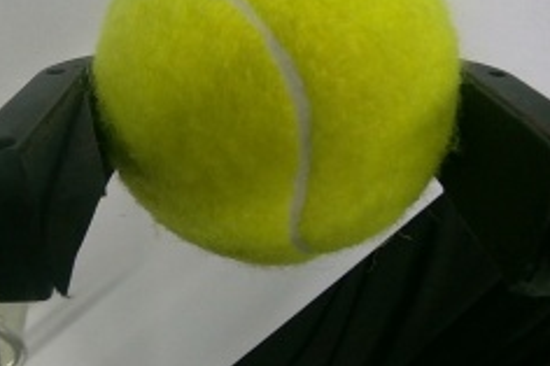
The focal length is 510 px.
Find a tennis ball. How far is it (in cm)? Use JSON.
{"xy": [276, 64], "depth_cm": 8.0}
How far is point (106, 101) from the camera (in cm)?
9.7
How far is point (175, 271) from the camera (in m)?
0.26
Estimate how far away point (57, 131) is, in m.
0.09
